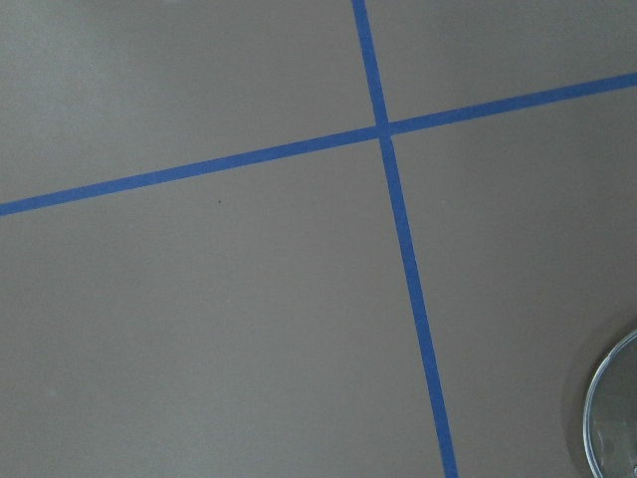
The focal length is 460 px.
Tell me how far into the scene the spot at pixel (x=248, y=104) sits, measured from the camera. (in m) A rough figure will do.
0.37 meters

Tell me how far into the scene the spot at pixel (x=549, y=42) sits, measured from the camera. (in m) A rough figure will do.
0.35 meters

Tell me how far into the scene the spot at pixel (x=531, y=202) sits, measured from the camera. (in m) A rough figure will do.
0.35 meters

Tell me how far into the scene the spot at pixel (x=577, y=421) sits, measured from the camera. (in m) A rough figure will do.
0.35 meters

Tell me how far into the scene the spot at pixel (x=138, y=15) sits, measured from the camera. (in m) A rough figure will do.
0.38 meters

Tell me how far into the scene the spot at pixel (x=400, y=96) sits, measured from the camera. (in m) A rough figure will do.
0.36 meters

